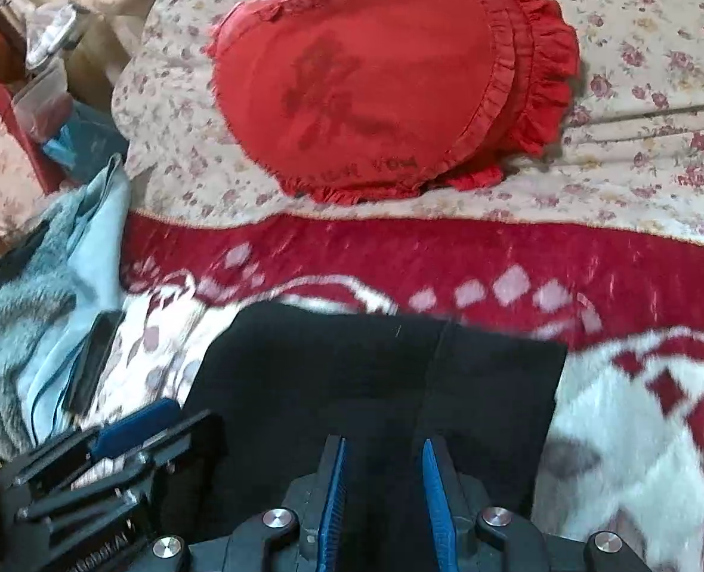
* **camera proximity the surface at column 614, row 113 vs the surface at column 248, row 65:** surface at column 614, row 113
* **the surface at column 614, row 113 ↔ the surface at column 248, row 65 distance (centimetres):** 40.1
* **camera-to-surface at column 374, row 166 distance (centimetres):** 38.5
* **range to the surface at column 598, row 92 (centimetres):** 29.1
* **the surface at column 132, row 332 depth (centimetres):** 40.7
